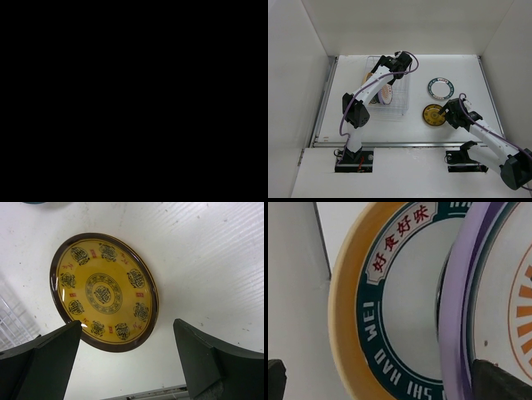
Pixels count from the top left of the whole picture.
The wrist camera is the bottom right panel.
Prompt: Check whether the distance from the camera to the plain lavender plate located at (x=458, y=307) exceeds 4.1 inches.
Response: yes

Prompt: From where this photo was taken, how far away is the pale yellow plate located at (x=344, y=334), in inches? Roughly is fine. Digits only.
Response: 9

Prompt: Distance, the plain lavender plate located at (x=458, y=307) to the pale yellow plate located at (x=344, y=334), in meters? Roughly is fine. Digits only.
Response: 0.09

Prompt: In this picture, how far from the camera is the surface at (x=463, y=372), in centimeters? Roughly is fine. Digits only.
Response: 17

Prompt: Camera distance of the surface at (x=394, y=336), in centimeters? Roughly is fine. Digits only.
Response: 27

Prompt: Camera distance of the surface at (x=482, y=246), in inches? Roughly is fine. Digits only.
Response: 7

